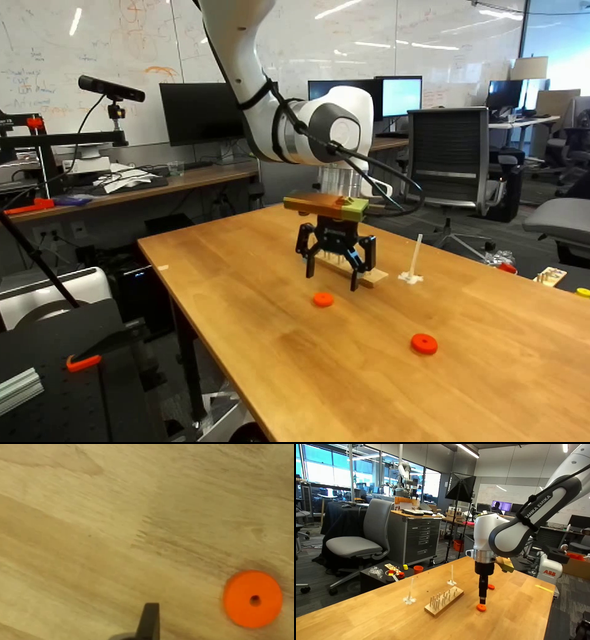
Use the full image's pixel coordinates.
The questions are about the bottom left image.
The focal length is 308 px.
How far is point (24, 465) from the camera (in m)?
0.18
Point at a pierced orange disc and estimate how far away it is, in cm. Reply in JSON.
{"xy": [247, 595], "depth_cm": 19.2}
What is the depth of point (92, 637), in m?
0.20
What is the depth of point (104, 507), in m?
0.19
